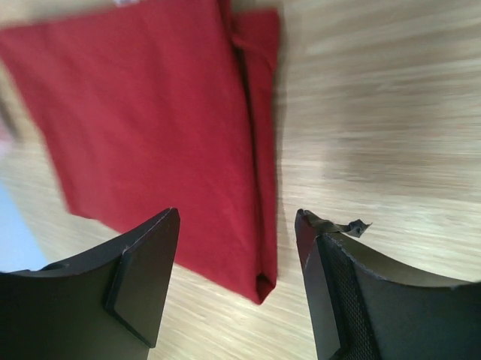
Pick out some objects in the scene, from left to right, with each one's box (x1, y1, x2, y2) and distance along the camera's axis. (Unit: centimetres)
red cloth: [0, 0, 279, 304]; 20.0 cm
light blue object: [0, 184, 48, 272]; 72.2 cm

